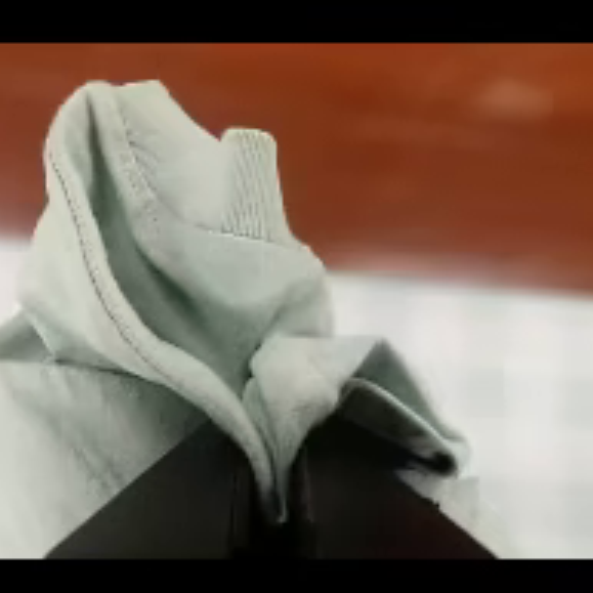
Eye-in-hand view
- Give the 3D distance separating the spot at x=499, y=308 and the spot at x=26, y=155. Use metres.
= 0.368
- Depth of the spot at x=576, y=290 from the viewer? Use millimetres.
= 584
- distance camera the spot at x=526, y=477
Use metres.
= 0.537
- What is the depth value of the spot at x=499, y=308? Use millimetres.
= 566
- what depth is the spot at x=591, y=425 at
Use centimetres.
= 55.7
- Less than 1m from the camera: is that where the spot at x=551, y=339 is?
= Yes
